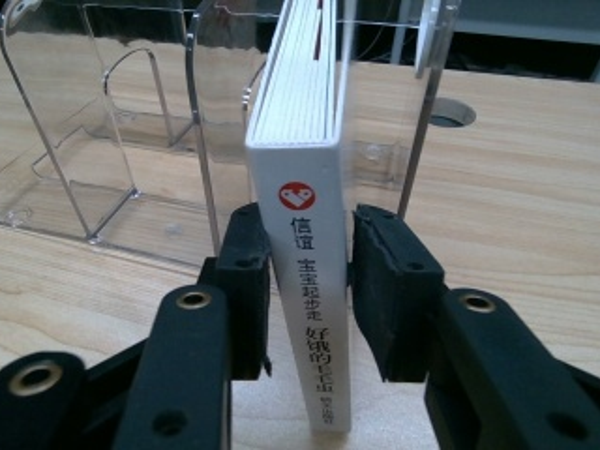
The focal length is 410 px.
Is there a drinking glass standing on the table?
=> No, there is no drinking glass on the table.
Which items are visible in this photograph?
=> A book, a clear rack, gripper fingers and a table.
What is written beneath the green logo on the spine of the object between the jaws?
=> The logo is red, with Chinese characters beneath it.
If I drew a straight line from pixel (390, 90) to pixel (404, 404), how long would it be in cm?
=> 27.6 cm.
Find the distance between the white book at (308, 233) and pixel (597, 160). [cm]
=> 29.2 cm.
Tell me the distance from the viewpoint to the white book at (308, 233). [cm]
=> 8.3 cm.
